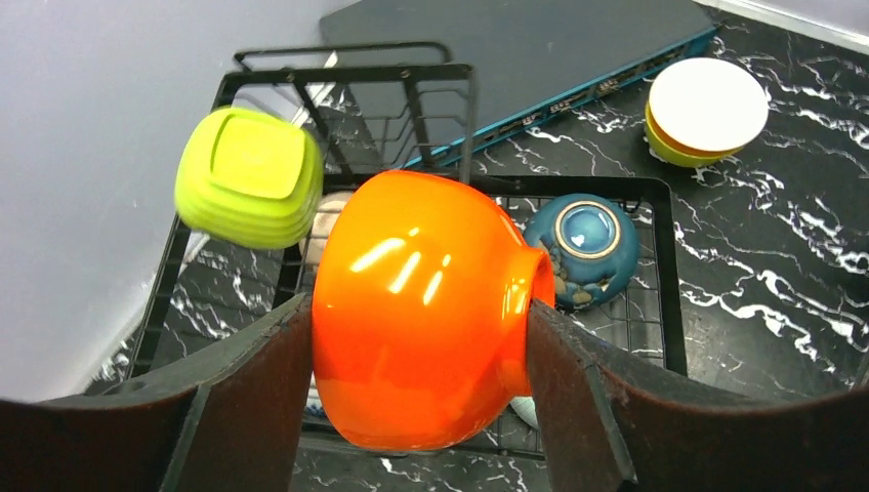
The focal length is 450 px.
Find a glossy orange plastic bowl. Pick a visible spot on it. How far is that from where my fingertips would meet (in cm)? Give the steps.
Where the fingertips would meet: at (419, 303), depth ≈ 14.9 cm
Glossy orange plastic bowl: at (432, 276), depth ≈ 12.9 cm
Ahead = object depth - fingertip depth = 12.9 - 14.9 = -2.0 cm
Right of the fingertips ≈ 0.4 cm
Down from the fingertips ≈ -1.0 cm
Straight-line distance = sqrt(ahead^2 + right^2 + down^2) = sqrt((-2.0)^2 + 0.4^2 + (-1.0)^2) = 2.3 cm
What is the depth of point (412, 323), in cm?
12.6
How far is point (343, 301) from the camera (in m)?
0.130
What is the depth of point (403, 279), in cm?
12.8
